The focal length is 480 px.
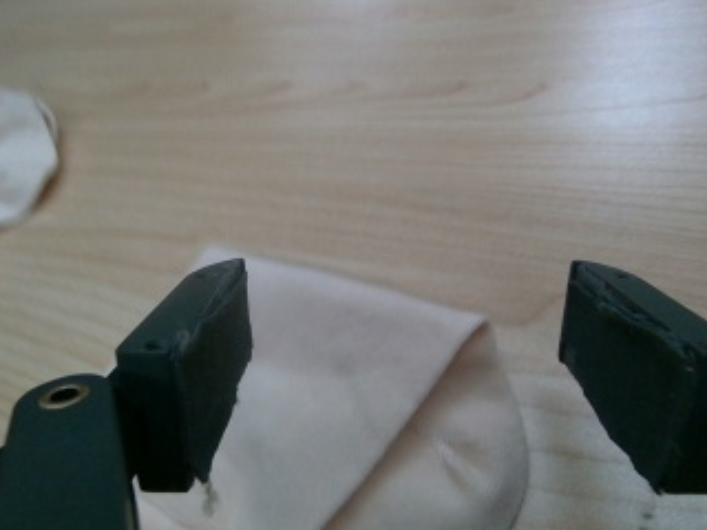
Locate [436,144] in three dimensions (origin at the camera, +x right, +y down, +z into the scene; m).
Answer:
(0.033, -0.047, 0.188)

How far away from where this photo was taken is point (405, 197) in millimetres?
176

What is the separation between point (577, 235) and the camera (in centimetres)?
15.0

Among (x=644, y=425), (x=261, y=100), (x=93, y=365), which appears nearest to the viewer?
(x=644, y=425)

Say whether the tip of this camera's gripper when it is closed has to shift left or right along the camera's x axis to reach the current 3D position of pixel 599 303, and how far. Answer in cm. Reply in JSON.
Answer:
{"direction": "right", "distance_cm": 3.1}

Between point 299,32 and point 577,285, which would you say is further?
point 299,32

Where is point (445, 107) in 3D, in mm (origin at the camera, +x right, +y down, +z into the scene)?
(38, -66, 199)

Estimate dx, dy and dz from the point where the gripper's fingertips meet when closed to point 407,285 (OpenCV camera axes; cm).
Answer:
(0.5, 0.0, 4.3)

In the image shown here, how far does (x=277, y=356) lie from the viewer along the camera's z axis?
15.3 cm

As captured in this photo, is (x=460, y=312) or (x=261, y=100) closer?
(x=460, y=312)

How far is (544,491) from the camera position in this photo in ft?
0.373

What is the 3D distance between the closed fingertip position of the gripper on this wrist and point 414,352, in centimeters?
3.6

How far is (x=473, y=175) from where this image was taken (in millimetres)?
174

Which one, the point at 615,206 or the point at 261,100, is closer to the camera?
the point at 615,206

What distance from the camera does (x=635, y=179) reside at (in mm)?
156

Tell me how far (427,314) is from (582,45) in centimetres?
14.1

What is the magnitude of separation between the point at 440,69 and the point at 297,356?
0.472ft

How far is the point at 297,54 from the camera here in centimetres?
25.0

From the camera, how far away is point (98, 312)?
0.600ft

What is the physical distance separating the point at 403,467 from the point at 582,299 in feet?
0.218

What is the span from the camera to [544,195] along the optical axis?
16.1cm

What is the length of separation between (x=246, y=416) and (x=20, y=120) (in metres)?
0.205

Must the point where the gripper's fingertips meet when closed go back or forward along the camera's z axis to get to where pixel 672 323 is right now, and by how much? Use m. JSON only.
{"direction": "back", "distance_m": 0.043}

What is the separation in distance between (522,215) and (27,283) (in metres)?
0.198

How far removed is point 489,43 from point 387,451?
183 mm

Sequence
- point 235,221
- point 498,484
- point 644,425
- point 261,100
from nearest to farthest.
point 644,425
point 498,484
point 235,221
point 261,100

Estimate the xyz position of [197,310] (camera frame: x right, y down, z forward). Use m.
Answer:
(-0.025, 0.007, 0.077)
